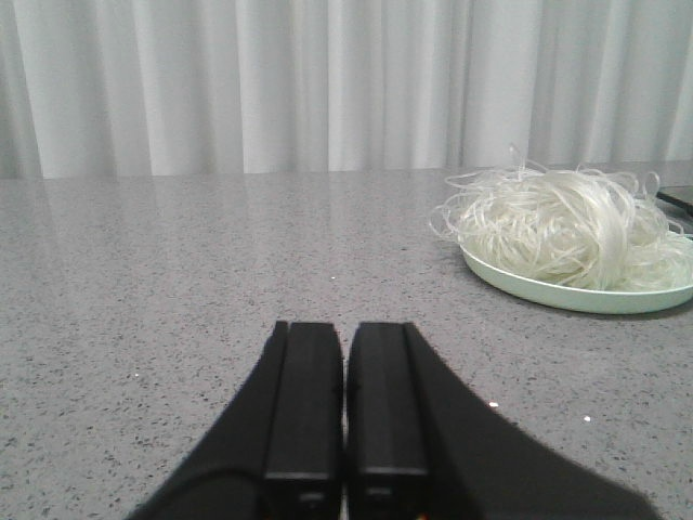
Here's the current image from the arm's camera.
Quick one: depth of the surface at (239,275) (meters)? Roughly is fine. Looks like 0.43 meters.
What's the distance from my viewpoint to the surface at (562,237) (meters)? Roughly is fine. It's roughly 0.36 meters from the lens.
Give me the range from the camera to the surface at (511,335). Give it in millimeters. The depth is 333 millimeters.
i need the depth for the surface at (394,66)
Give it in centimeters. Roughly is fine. Roughly 77 centimeters.
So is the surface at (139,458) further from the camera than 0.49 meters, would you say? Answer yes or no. No
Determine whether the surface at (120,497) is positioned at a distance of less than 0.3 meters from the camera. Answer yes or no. Yes
